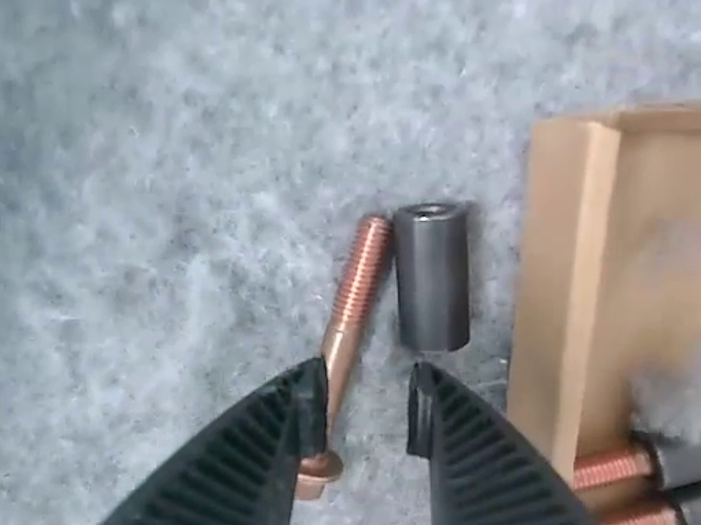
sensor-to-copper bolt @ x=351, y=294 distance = 6 inches
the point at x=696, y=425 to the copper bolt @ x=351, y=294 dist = 4 inches
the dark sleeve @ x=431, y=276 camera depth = 6 inches
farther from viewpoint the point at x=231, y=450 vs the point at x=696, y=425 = The point at x=696, y=425
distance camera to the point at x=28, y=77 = 6 inches
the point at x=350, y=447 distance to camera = 7 inches
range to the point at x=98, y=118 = 6 inches
